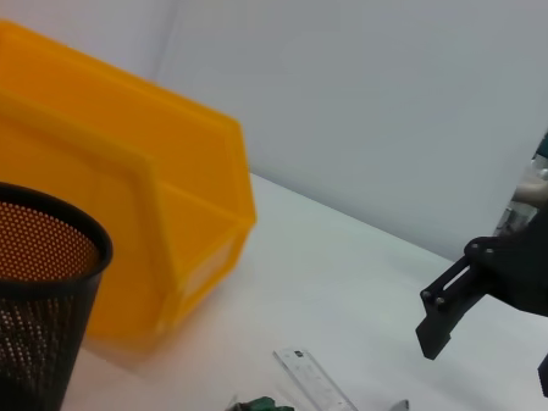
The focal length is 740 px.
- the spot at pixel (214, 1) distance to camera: 31.5 inches.
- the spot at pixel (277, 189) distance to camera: 31.5 inches.
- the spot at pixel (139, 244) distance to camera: 15.3 inches.
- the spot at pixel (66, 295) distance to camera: 10.8 inches.
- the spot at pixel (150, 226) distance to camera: 15.1 inches.
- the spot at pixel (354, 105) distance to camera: 31.0 inches.
